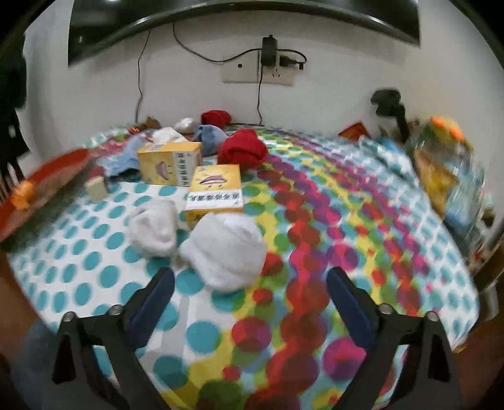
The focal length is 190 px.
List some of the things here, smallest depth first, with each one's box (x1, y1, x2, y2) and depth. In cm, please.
- white sock: [179, 213, 267, 292]; 11.7 cm
- white sock: [129, 198, 178, 257]; 13.5 cm
- yellow box: [185, 165, 243, 228]; 18.4 cm
- red sock: [218, 129, 268, 171]; 22.1 cm
- yellow box: [137, 142, 202, 186]; 22.1 cm
- white sock: [152, 127, 188, 144]; 27.8 cm
- blue sock: [192, 125, 227, 156]; 28.3 cm
- black power adapter: [279, 55, 304, 70]; 33.3 cm
- wall socket: [221, 51, 259, 83]; 36.8 cm
- wall socket: [263, 65, 298, 86]; 36.8 cm
- white sock: [174, 118, 199, 135]; 38.3 cm
- red sock: [201, 110, 231, 129]; 38.3 cm

